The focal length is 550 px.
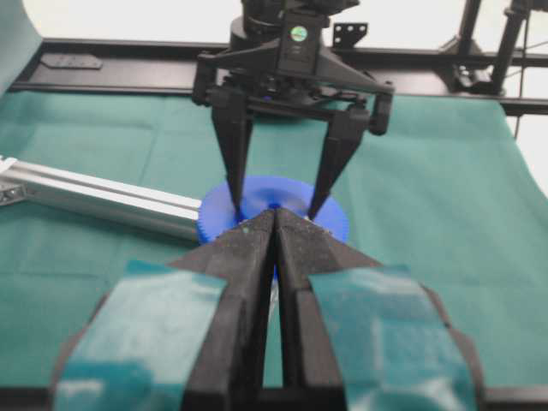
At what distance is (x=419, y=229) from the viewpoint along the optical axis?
498 millimetres

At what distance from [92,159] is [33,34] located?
0.26m

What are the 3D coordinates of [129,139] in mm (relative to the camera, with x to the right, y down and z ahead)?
(-146, -68, 592)

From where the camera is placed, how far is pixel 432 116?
651mm

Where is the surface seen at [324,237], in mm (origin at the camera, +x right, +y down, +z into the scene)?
(11, 6, 96)

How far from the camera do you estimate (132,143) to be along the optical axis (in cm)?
58.7

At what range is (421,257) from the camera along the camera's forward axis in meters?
0.47

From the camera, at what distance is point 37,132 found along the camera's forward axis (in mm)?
592

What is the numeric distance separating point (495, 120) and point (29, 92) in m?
0.56

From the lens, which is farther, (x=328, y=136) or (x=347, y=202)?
(x=347, y=202)

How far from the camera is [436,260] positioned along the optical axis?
46.9 centimetres

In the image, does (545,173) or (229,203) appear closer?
(229,203)

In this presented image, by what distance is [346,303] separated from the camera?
62mm

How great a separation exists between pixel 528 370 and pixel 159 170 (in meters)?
0.37

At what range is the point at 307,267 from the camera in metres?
0.08

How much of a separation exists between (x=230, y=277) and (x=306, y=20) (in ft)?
0.89

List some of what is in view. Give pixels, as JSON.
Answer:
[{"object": "gear", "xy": [330, 217]}]

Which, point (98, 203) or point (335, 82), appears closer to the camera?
point (335, 82)
